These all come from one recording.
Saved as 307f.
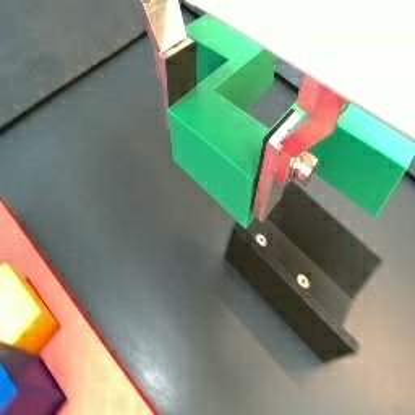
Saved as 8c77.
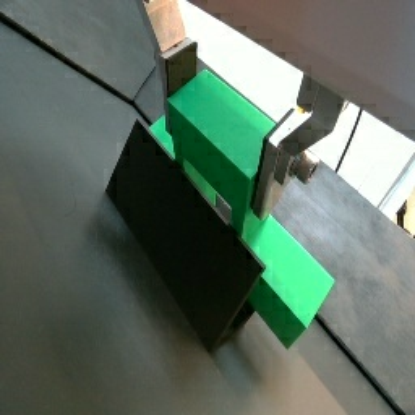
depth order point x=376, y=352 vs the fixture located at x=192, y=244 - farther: point x=376, y=352
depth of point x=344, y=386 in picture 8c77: 237 millimetres
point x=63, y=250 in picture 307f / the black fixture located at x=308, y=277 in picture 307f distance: 248 millimetres
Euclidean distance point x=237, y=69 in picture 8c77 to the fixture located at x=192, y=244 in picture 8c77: 565 millimetres
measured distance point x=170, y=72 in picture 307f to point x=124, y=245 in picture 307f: 157 millimetres
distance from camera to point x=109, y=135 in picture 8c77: 292 millimetres
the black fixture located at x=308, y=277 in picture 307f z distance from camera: 257 millimetres
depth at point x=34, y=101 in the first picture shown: 314 millimetres
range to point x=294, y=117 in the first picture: 113 millimetres
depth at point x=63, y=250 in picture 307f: 252 millimetres
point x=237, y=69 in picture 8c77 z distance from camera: 635 millimetres
